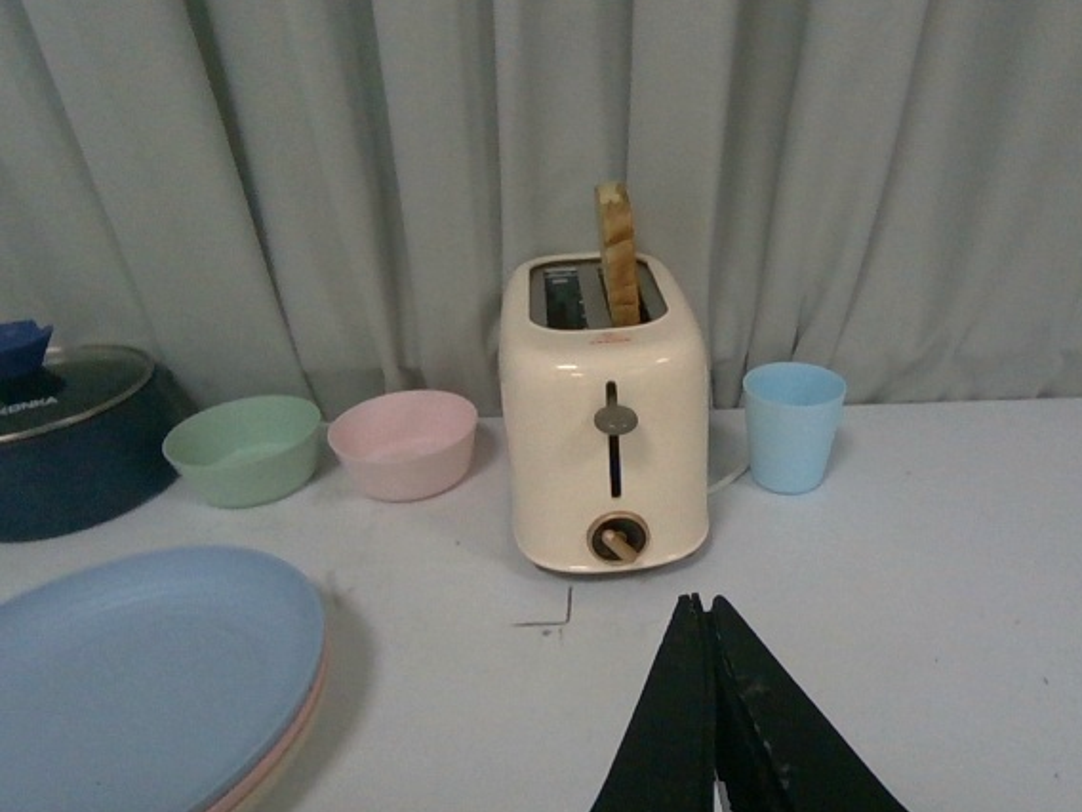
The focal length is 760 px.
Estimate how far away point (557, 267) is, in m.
0.594
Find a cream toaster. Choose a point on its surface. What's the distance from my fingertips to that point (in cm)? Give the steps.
Where the fingertips would meet: at (670, 610), depth ≈ 10.0 cm
Cream toaster: at (606, 403), depth ≈ 42.7 cm
Forward = object depth - fingertip depth = 42.7 - 10.0 = 32.7 cm
Right of the fingertips ≈ -1.0 cm
Down from the fingertips ≈ -4.3 cm
Total distance = √(forward² + right² + down²) = √(32.7² + (-1.0)² + (-4.3)²) = 33.0 cm
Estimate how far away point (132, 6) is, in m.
0.500
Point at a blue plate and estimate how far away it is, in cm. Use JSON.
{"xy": [159, 669], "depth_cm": 44.3}
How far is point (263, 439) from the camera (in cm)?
66.5
